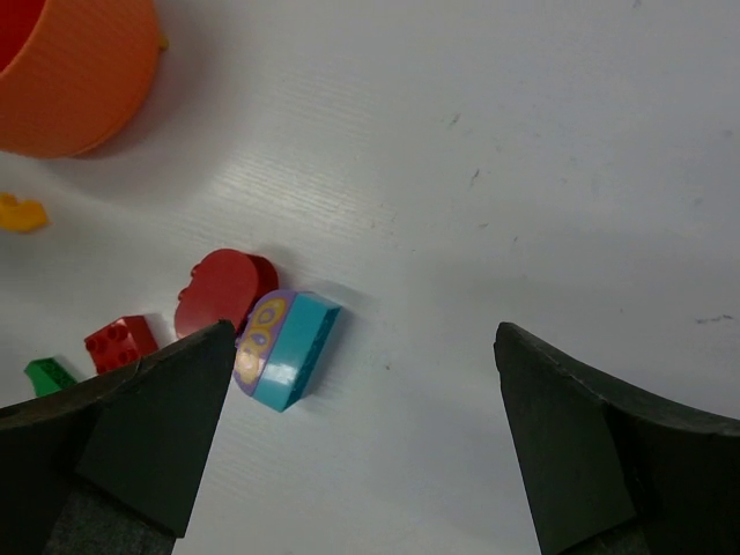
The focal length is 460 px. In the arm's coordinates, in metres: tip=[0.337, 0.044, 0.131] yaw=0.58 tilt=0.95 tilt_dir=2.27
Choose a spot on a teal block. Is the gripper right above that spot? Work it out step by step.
Teal block: at (289, 367)
Going straight down, the gripper lands at: (405, 318)
Offset right in the image ≈ -0.059 m
Offset up in the image ≈ -0.026 m
Image right, in the arm's axes = (cos(yaw), sin(yaw)) = (cos(0.58), sin(0.58)) = (0.836, 0.548)
Image up, in the arm's axes = (-sin(yaw), cos(yaw)) = (-0.548, 0.836)
Move = offset right × image right + offset up × image up = -0.059 × (0.836, 0.548) + (-0.026) × (-0.548, 0.836) = (-0.035, -0.054) m
New position = tip + move = (0.337, 0.044) + (-0.035, -0.054) = (0.302, -0.010) m
Length of the move = √((-0.035)² + (-0.054)²) = 0.064 m
Lined up (within 0.02 m)? 0.064 ≥ 0.02, so no
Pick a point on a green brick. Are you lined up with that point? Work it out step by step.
Green brick: at (50, 378)
Going straight down, the gripper lands at: (405, 318)
Offset right in the image ≈ -0.226 m
Offset up in the image ≈ -0.041 m
Image right, in the arm's axes = (cos(yaw), sin(yaw)) = (cos(0.58), sin(0.58)) = (0.836, 0.548)
Image up, in the arm's axes = (-sin(yaw), cos(yaw)) = (-0.548, 0.836)
Move = offset right × image right + offset up × image up = -0.226 × (0.836, 0.548) + (-0.041) × (-0.548, 0.836) = (-0.166, -0.158) m
New position = tip + move = (0.337, 0.044) + (-0.166, -0.158) = (0.171, -0.114) m
Length of the move = √((-0.166)² + (-0.158)²) = 0.229 m
Lined up (within 0.02 m)? 0.229 ≥ 0.02, so no
